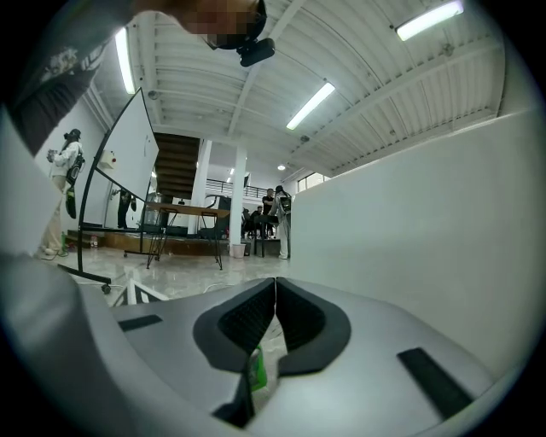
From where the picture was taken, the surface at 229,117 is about 2.38 m away.
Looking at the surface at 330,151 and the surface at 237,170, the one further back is the surface at 330,151.
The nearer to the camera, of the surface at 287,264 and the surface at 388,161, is the surface at 388,161.
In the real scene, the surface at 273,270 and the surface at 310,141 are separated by 3.10 m, point to point.
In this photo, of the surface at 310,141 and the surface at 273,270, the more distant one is the surface at 310,141.
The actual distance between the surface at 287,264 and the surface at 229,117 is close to 3.22 m.
